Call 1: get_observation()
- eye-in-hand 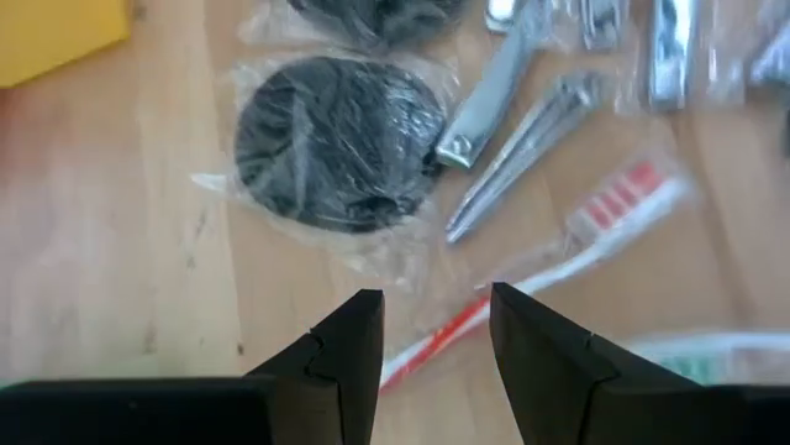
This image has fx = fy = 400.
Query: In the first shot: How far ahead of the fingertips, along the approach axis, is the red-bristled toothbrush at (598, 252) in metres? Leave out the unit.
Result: 0.037
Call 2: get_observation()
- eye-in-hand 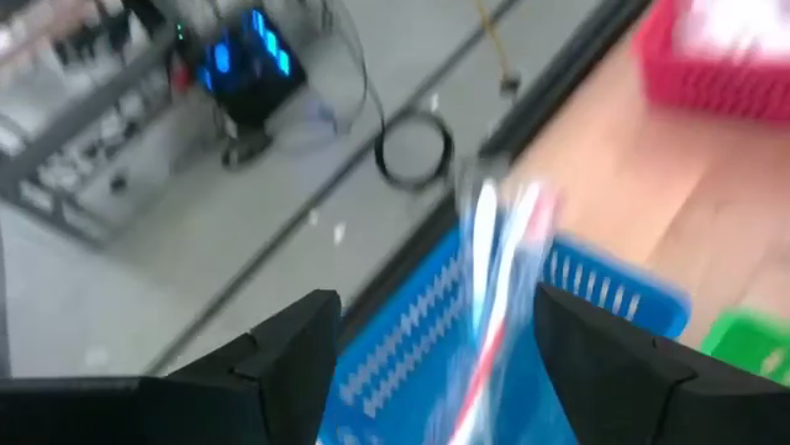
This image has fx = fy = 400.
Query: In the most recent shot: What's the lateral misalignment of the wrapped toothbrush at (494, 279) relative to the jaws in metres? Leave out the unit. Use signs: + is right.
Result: 0.037
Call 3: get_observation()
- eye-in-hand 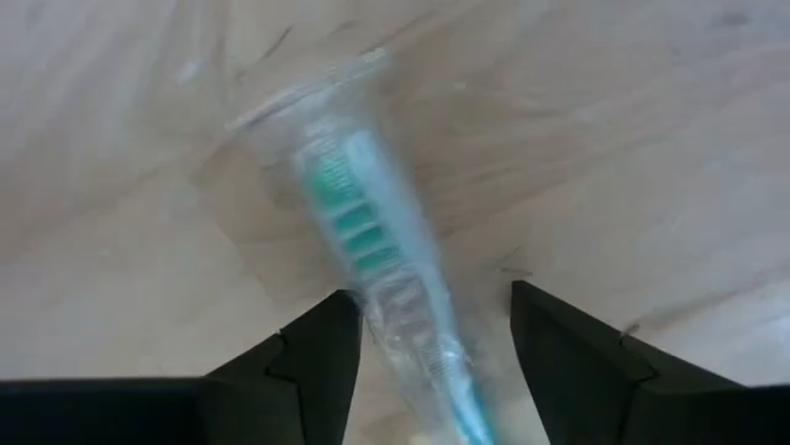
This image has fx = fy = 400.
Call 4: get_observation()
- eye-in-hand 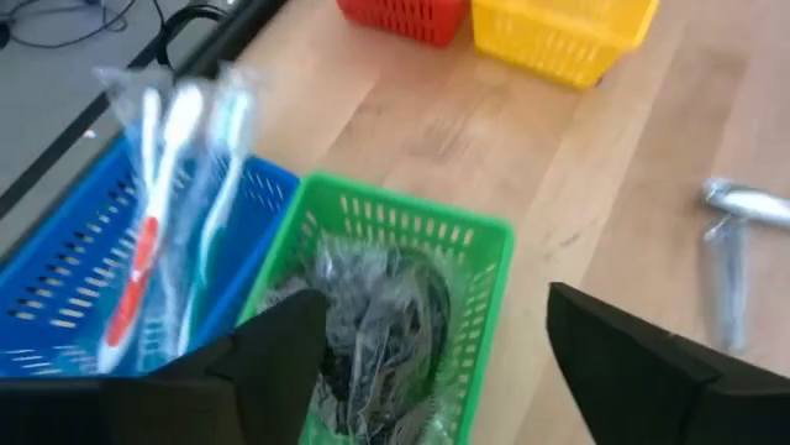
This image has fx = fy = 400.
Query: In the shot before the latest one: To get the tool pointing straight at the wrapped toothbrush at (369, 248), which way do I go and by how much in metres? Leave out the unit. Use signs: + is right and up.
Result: [-0.018, 0.014]
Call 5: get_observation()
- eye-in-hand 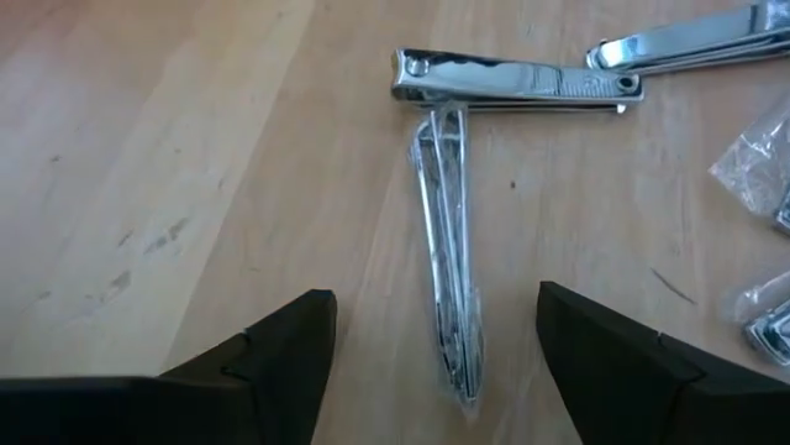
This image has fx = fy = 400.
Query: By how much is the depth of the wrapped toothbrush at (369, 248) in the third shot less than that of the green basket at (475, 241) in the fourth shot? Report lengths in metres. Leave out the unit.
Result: 0.099
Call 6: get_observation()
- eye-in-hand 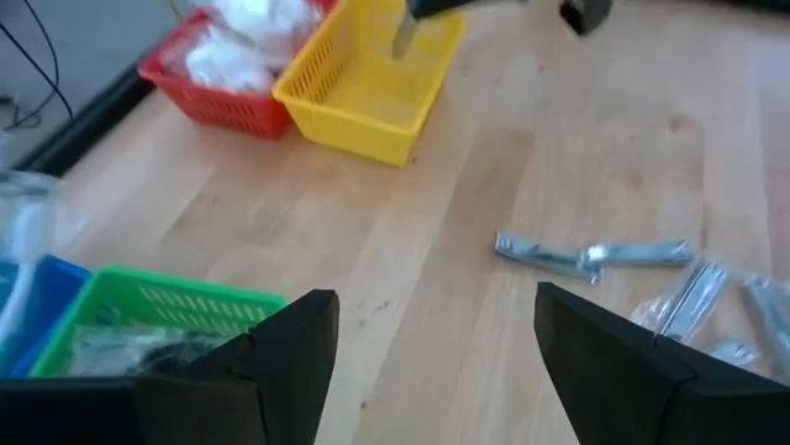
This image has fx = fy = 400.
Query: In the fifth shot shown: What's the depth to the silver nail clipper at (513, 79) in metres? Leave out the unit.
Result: 0.126
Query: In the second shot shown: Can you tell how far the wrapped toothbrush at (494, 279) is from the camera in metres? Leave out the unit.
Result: 0.198
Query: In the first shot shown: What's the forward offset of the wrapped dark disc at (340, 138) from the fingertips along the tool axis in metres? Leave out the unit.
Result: 0.085
